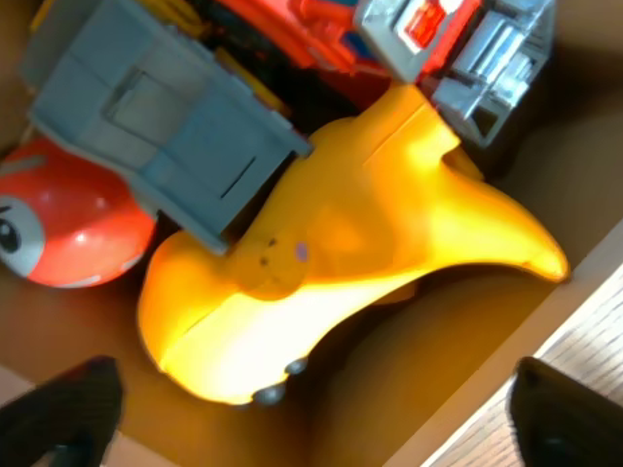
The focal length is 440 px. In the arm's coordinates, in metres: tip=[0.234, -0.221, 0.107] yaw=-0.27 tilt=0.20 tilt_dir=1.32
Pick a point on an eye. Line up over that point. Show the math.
Eye: at (15, 229)
Going straight down, the gripper lands at: (307, 314)
Gap right in the image ≈ -0.094 m
Gap up in the image ≈ 0.020 m
Image right, in the arm's axes = (cos(yaw), sin(yaw)) = (cos(-0.27), sin(-0.27)) = (0.964, -0.267)
Image up, in the arm's axes = (-sin(yaw), cos(yaw)) = (0.267, 0.964)
Move = gap right · image right + gap up · image up = -0.094 · (0.964, -0.267) + 0.020 · (0.267, 0.964) = (-0.085, 0.044) m
New position = tip + move = (0.234, -0.221) + (-0.085, 0.044) = (0.149, -0.177) m
Distance to move = √((-0.085)² + 0.044²) = 0.096 m
Lined up before moving (within 0.02 m)? 0.096 ≥ 0.02, so no
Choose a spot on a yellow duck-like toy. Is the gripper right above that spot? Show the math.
Yellow duck-like toy: at (380, 216)
Going straight down, the gripper lands at: (307, 314)
Gap right in the image ≈ 0.019 m
Gap up in the image ≈ 0.030 m
Image right, in the arm's axes = (cos(yaw), sin(yaw)) = (cos(-0.27), sin(-0.27)) = (0.964, -0.267)
Image up, in the arm's axes = (-sin(yaw), cos(yaw)) = (0.267, 0.964)
Move = gap right · image right + gap up · image up = 0.019 · (0.964, -0.267) + 0.030 · (0.267, 0.964) = (0.026, 0.024) m
New position = tip + move = (0.234, -0.221) + (0.026, 0.024) = (0.260, -0.197) m
Distance to move = √(0.026² + 0.024²) = 0.035 m
Lined up (within 0.02 m)? 0.035 ≥ 0.02, so no
